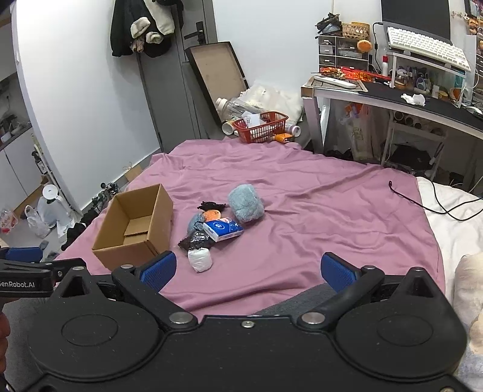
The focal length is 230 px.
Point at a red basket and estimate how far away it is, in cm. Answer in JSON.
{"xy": [274, 125], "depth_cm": 85.8}
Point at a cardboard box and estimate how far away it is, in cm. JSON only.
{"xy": [135, 233], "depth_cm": 54.3}
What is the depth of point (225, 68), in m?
1.06
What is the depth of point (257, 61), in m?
1.07
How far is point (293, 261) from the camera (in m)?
0.42
